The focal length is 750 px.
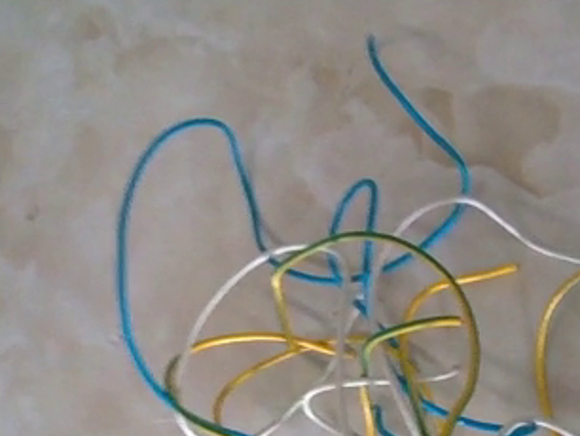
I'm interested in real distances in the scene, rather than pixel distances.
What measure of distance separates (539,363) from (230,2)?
0.489 feet

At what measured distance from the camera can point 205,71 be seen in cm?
24.4

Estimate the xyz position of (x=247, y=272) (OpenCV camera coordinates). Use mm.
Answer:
(-12, 16, 220)

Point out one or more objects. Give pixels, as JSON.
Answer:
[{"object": "cables", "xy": [398, 347]}]

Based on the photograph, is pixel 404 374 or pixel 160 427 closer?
pixel 404 374

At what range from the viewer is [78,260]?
24.9 centimetres

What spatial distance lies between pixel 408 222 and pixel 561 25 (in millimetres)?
67

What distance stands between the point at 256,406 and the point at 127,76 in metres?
0.120

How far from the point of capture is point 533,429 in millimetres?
158

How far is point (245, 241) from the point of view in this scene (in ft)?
0.730

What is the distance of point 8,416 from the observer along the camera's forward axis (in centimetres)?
24.8

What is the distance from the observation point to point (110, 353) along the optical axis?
23.5 cm

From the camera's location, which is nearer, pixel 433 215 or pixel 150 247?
pixel 433 215

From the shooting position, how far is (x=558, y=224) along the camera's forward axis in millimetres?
182

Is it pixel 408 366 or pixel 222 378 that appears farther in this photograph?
pixel 222 378

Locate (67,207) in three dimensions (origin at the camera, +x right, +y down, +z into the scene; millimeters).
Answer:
(-73, -3, 257)

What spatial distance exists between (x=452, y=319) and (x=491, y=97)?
0.061 metres

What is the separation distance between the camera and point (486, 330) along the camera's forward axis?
0.603 ft
